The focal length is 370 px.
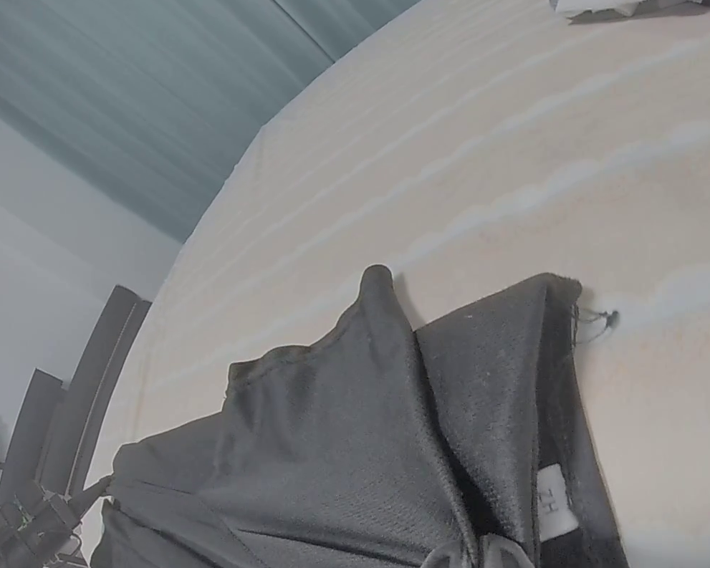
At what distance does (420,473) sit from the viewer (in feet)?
0.34

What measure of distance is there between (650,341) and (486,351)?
0.05m

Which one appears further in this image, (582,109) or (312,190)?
(312,190)

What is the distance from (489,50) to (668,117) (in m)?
0.23

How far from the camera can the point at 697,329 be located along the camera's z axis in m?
0.08

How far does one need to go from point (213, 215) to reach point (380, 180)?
76.6 centimetres

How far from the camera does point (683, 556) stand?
51mm

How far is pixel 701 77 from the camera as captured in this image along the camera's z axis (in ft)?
0.41

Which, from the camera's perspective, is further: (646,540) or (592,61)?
(592,61)

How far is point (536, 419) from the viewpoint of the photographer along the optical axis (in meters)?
0.09

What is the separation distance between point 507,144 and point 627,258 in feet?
0.39

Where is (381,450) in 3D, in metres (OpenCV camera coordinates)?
(0.007, 0.058, 0.122)

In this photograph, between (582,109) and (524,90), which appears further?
(524,90)

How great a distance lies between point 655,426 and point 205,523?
0.786 ft

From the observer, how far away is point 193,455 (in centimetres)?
25.4

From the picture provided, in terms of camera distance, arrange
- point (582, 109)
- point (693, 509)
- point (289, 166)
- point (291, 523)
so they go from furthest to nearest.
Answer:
point (289, 166)
point (582, 109)
point (291, 523)
point (693, 509)

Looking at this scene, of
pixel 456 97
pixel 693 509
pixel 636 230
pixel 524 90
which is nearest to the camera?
pixel 693 509

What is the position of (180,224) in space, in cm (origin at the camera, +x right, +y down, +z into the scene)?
(-116.8, -41.1, 251.4)

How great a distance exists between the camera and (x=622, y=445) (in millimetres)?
79

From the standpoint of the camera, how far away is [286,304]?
0.30 meters

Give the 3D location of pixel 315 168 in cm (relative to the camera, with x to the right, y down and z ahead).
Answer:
(-5.0, -13.8, 46.0)

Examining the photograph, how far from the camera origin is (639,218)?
11.3cm

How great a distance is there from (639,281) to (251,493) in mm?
195
